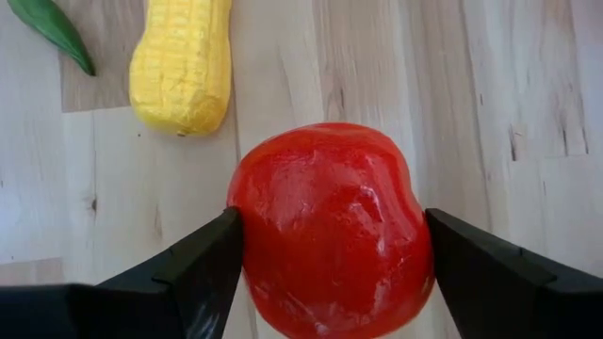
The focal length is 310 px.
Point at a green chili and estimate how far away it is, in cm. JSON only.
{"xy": [52, 33], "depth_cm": 13.9}
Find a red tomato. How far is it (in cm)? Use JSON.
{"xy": [330, 231], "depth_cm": 8.7}
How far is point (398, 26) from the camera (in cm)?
14.8
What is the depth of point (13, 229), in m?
0.149
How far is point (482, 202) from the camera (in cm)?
14.7
